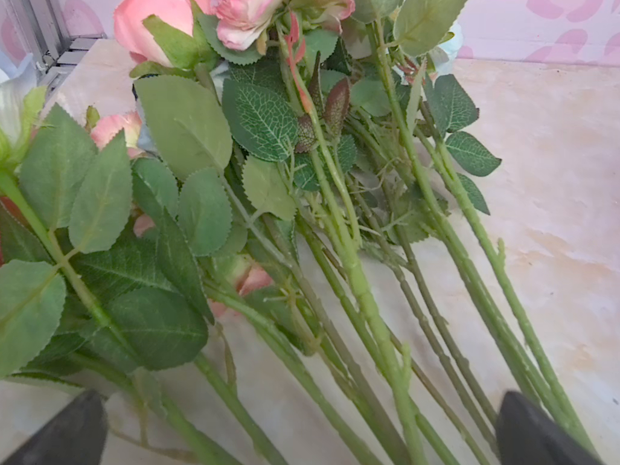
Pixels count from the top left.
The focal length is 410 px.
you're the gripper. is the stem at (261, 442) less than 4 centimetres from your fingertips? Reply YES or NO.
NO

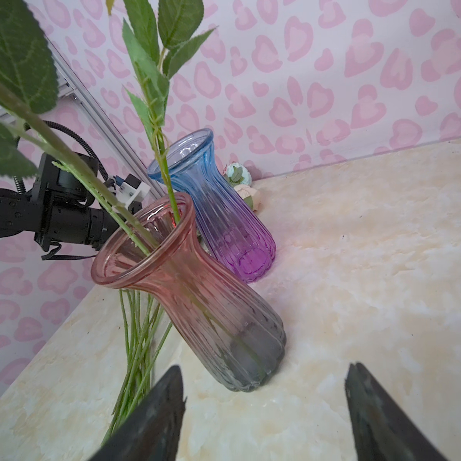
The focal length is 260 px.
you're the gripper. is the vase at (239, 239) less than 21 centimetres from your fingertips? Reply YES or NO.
NO

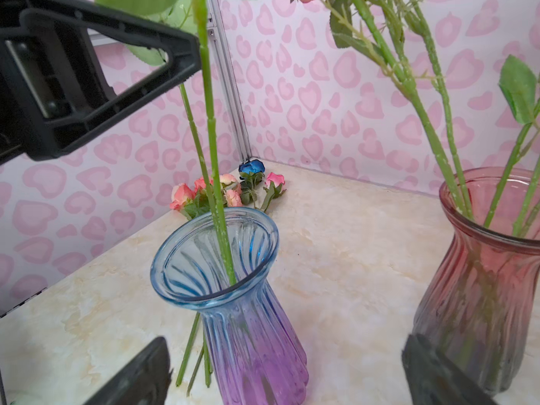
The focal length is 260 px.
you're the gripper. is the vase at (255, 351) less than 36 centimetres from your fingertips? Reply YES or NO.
YES

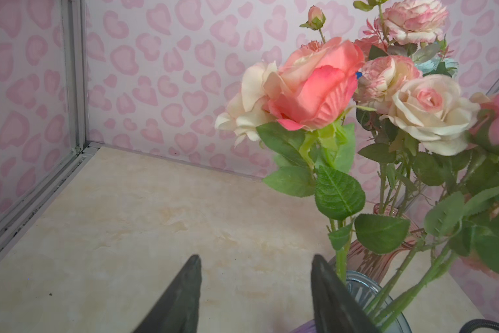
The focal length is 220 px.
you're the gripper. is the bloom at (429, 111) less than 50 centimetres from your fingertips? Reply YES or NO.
YES

